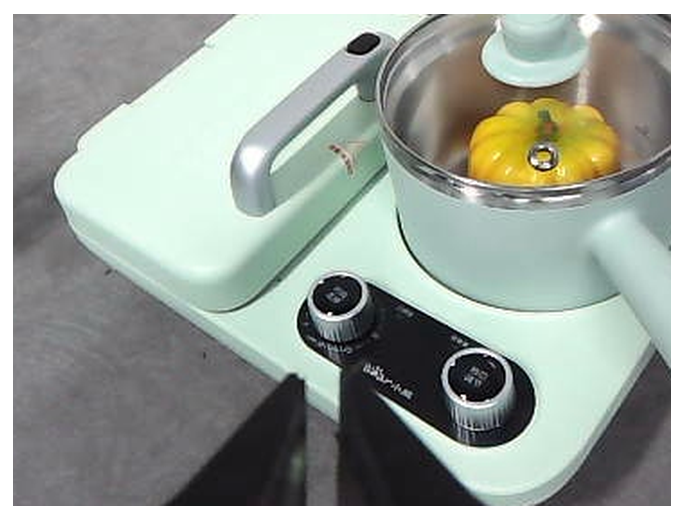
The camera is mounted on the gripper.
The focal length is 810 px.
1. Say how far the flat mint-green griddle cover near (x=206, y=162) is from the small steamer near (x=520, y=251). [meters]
Roughly 0.20 metres in a straight line.
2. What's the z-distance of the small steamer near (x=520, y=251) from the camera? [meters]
I'd estimate 0.38 metres.
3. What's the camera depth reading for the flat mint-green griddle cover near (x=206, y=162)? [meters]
Its depth is about 0.48 metres.
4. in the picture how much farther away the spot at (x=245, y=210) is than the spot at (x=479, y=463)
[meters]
About 0.07 metres.
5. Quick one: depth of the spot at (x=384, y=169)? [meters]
It's about 0.50 metres away.
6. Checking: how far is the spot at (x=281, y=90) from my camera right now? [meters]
The depth is 0.51 metres.
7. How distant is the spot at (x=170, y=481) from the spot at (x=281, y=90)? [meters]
Around 0.24 metres, point to point.
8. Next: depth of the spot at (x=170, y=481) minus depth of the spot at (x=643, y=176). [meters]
My estimate is 0.10 metres.
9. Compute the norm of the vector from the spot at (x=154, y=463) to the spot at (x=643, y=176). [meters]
0.30 metres
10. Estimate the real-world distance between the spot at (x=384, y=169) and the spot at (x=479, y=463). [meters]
My estimate is 0.20 metres.
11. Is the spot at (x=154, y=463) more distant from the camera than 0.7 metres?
no
